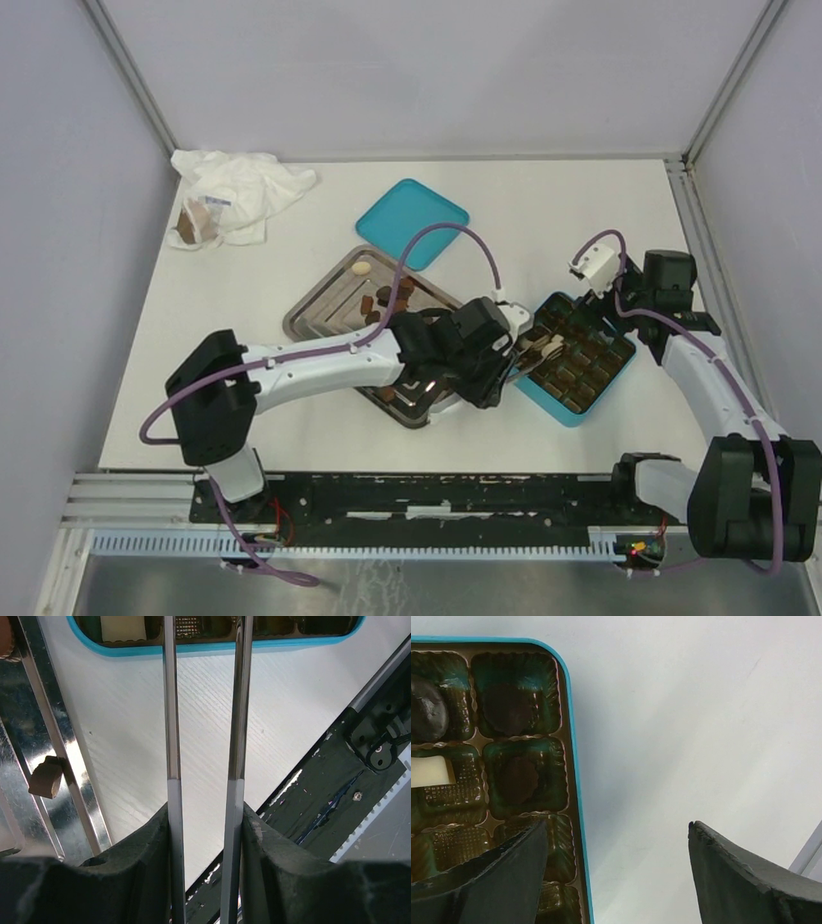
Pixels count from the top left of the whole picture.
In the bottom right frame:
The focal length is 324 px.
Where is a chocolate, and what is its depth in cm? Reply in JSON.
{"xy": [425, 771], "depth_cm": 16.5}
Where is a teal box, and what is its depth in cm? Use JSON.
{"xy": [573, 760], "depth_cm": 16.8}
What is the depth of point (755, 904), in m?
0.075
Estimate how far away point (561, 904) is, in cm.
22.0
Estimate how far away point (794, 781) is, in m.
0.308
